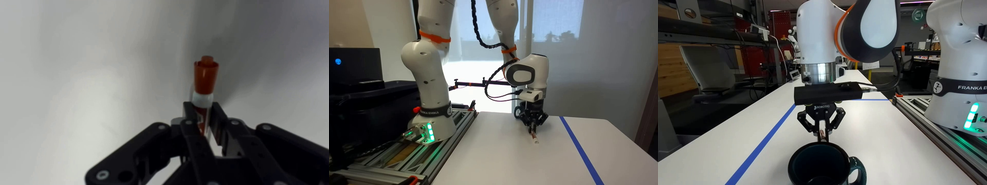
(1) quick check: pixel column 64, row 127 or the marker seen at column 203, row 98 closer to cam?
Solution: The marker seen at column 203, row 98
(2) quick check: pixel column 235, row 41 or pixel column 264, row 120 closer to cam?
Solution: Pixel column 235, row 41
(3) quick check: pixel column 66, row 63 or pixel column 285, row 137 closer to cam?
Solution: Pixel column 285, row 137
